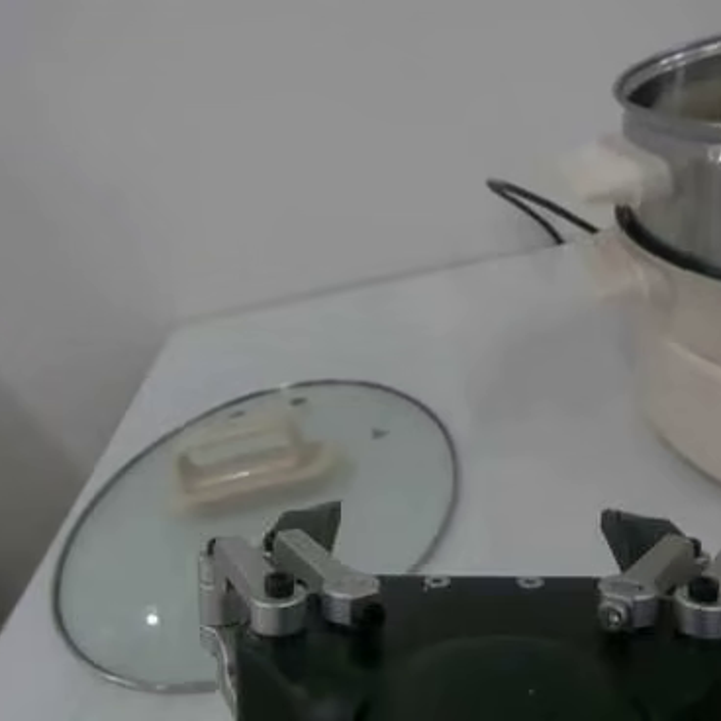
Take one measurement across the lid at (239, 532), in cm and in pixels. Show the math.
Actual size ≈ 27.8 cm
Edge pixels: (63, 638), (434, 416)
Apparent size = √((434 − 63)² + (638 − 416)²) = 432 px
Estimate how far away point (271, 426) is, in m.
0.46
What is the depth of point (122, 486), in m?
0.49
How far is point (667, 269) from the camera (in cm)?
33.5
